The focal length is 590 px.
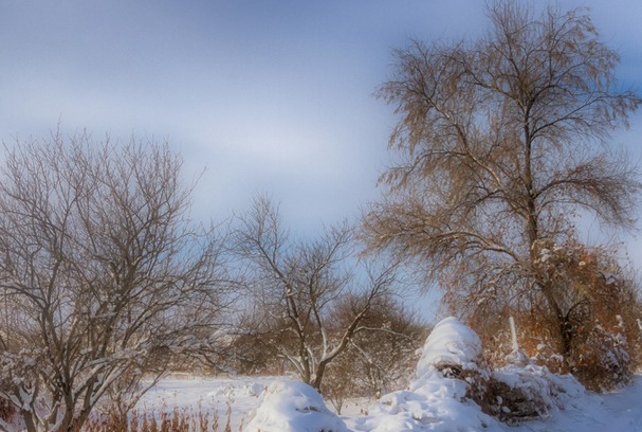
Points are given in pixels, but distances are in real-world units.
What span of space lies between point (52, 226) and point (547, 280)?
11.8m

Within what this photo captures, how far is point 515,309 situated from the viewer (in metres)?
15.4

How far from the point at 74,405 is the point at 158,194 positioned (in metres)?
2.91

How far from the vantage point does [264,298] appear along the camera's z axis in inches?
559

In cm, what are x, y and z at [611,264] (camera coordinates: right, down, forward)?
(675, 115, 1474)

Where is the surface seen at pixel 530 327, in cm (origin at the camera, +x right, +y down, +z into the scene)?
(513, 279, 1528)

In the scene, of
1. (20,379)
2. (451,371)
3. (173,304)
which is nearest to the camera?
(20,379)

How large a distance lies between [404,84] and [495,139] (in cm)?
288

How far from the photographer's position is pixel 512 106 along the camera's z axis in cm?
1664

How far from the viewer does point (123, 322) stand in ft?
24.4

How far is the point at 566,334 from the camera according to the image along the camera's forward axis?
1552 centimetres

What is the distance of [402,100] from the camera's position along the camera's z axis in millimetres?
17080

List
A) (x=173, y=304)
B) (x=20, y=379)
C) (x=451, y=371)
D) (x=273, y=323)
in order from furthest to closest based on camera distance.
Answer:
1. (x=273, y=323)
2. (x=451, y=371)
3. (x=173, y=304)
4. (x=20, y=379)

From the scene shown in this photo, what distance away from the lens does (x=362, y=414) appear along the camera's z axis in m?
10.5

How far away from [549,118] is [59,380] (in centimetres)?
1398

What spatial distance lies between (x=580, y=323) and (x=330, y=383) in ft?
21.2

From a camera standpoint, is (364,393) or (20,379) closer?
(20,379)

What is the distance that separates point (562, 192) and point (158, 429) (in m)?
12.8

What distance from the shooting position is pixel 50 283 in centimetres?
679

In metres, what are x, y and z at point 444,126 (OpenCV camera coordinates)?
(3.33, -2.43, 16.78)

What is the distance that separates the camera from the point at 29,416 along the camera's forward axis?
22.0 feet

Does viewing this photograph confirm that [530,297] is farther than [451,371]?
Yes

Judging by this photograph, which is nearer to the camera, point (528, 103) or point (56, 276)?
point (56, 276)
